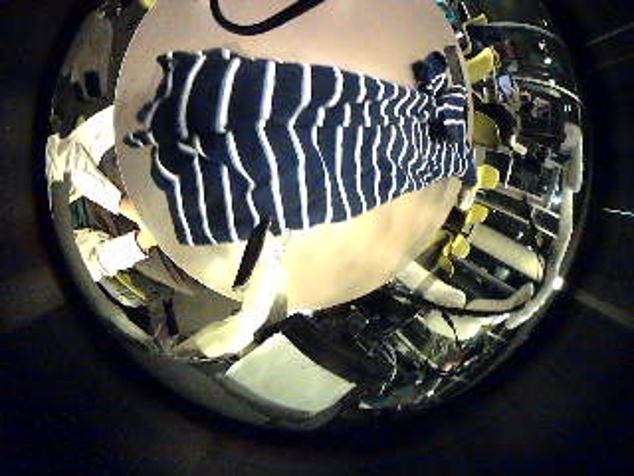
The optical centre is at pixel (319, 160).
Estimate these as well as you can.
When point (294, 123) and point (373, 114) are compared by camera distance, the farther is point (373, 114).
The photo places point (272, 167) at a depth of 124 mm.
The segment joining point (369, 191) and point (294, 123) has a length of 135 mm.
